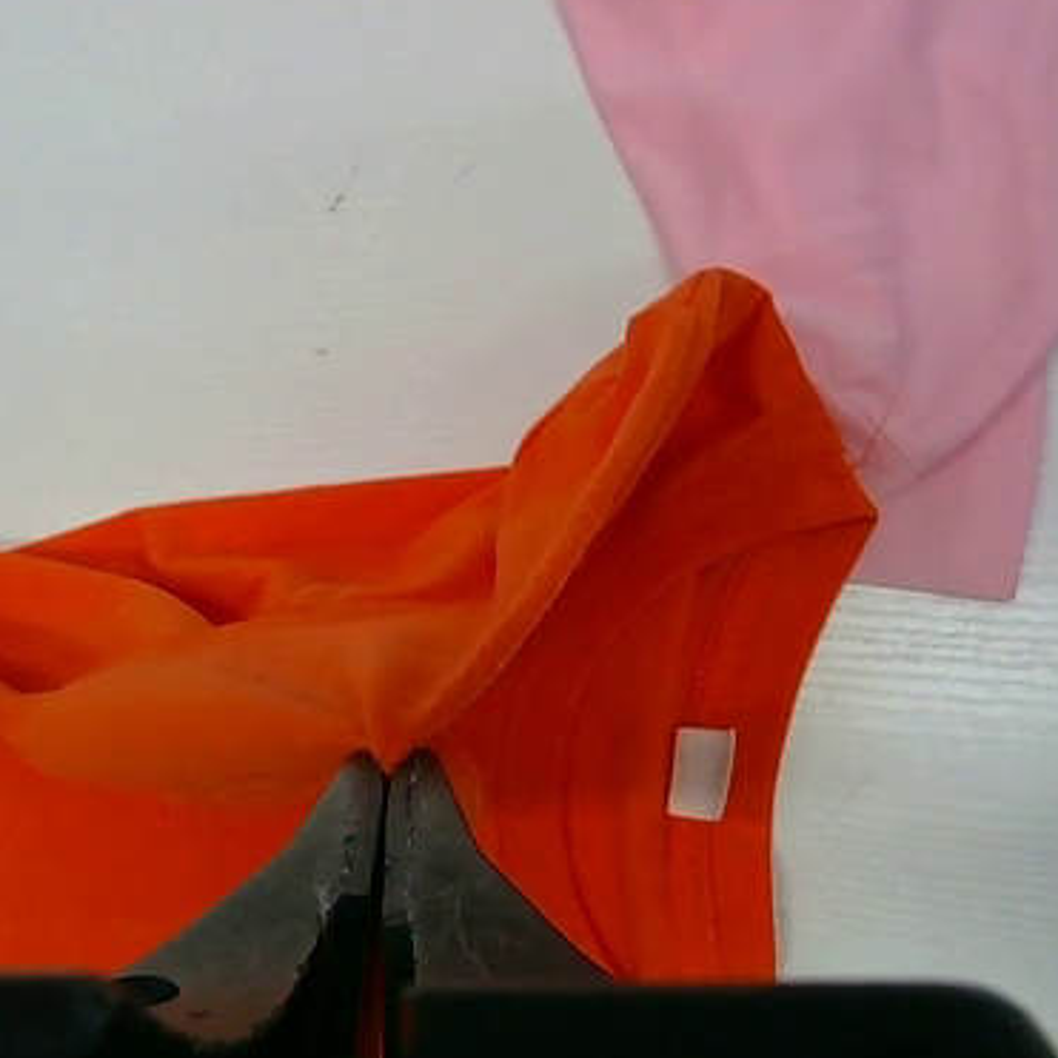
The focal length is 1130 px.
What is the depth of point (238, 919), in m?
0.09
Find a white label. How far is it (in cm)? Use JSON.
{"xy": [702, 771], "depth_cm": 32.6}
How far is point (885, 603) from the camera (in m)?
0.32
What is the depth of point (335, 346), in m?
0.37
